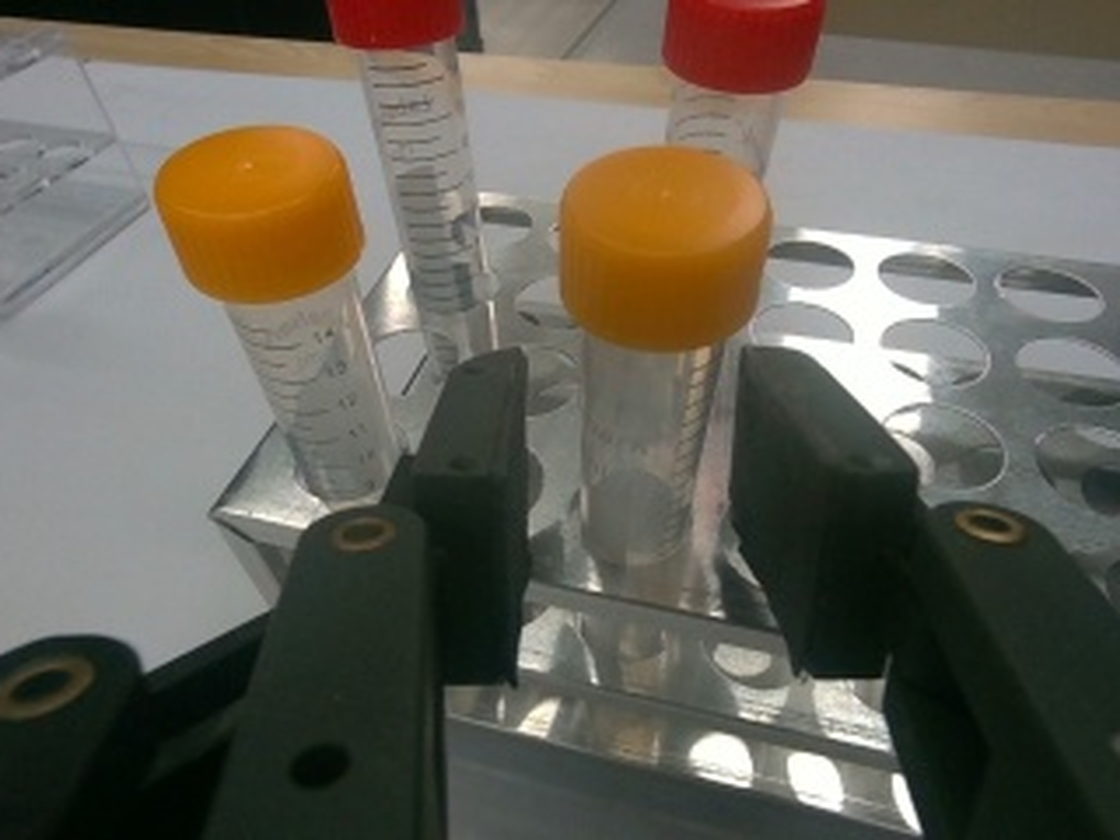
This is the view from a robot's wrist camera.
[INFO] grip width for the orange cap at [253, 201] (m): 0.020
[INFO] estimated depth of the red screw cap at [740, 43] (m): 0.098
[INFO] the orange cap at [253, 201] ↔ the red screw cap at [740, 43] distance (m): 0.063
